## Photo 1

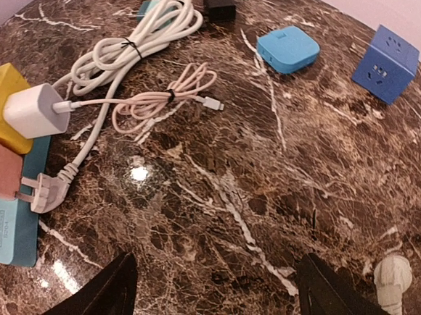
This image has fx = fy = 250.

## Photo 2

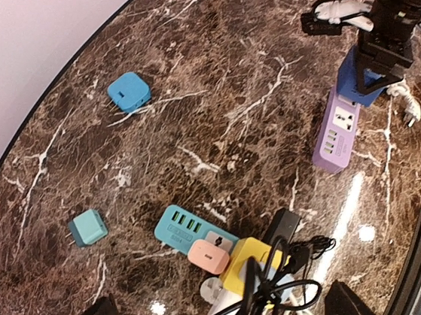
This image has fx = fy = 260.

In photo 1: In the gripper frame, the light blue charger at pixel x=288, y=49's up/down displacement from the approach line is 0.07 meters up.
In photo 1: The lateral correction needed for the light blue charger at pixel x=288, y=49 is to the right.
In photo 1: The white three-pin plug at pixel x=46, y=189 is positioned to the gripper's left.
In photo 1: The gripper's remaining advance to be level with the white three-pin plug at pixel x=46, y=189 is 0.08 meters.
